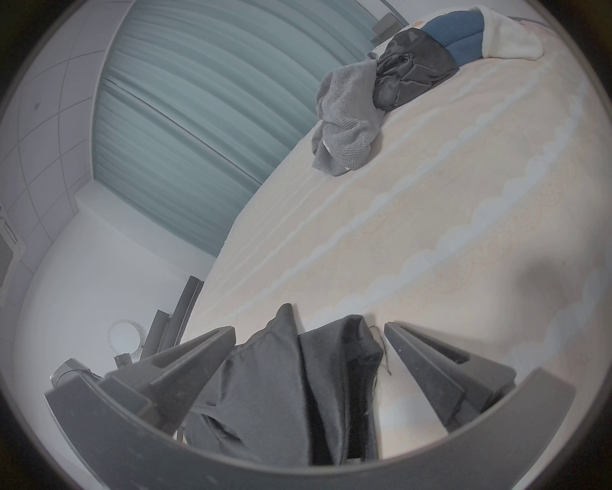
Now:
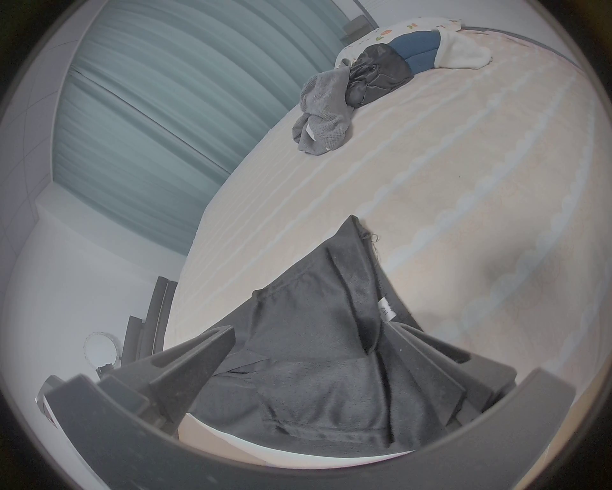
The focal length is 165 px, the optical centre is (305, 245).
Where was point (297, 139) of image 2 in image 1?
[315, 153]
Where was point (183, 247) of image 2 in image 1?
[216, 250]
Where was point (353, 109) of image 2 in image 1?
[384, 113]
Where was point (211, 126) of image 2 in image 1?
[243, 135]
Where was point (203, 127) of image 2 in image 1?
[236, 136]
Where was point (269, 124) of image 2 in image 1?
[302, 133]
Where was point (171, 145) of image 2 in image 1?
[205, 153]
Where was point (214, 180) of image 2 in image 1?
[247, 189]
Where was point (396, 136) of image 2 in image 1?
[447, 153]
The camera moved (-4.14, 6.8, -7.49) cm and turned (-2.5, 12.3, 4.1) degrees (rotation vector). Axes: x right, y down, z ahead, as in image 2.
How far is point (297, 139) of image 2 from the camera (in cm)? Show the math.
Same point in image 1: (315, 153)
Lens distortion: too large to triangulate
Depth by eye ≈ 42.0 cm
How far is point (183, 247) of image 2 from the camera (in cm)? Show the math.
Same point in image 1: (216, 250)
Lens distortion: too large to triangulate
Depth by eye ≈ 218.7 cm
